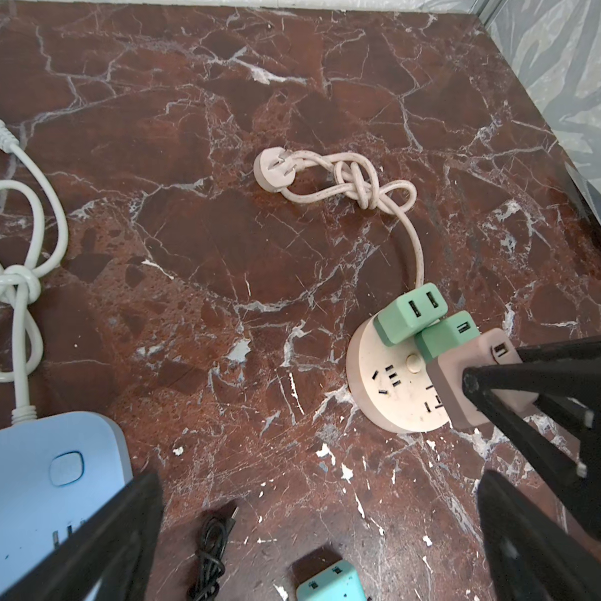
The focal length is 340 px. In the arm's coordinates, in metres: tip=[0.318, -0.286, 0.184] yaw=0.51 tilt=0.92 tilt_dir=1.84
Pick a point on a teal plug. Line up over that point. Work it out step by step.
Teal plug: at (419, 307)
Where the gripper would land: (246, 471)
Error right in the picture ~ 0.108 m
Error up in the picture ~ 0.102 m
Picture right, in the arm's axes = (cos(yaw), sin(yaw)) = (cos(0.51), sin(0.51)) = (0.873, 0.488)
Picture up, in the arm's axes = (-sin(yaw), cos(yaw)) = (-0.488, 0.873)
Move = error right * picture right + error up * picture up = 0.108 * (0.873, 0.488) + 0.102 * (-0.488, 0.873) = (0.045, 0.142) m
Target = tip + move = (0.318, -0.286) + (0.045, 0.142) = (0.363, -0.144) m
Length of the move = sqrt(0.045**2 + 0.142**2) = 0.149 m
Lined up already (within 0.02 m)? 0.149 >= 0.02, so no
